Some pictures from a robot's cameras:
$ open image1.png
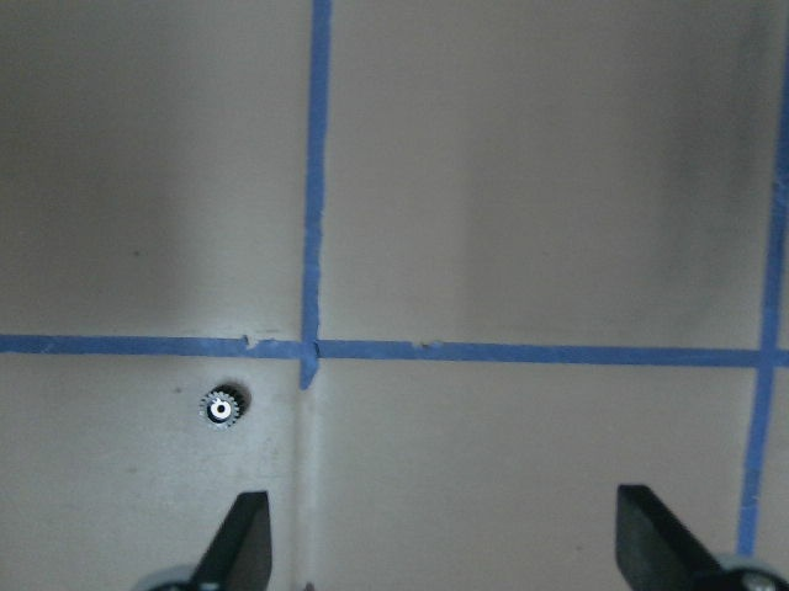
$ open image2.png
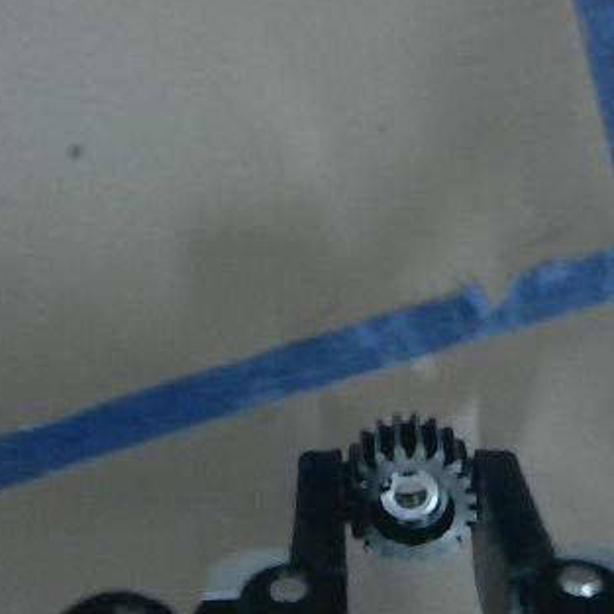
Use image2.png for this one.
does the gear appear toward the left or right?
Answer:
right
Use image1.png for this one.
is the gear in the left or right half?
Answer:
left
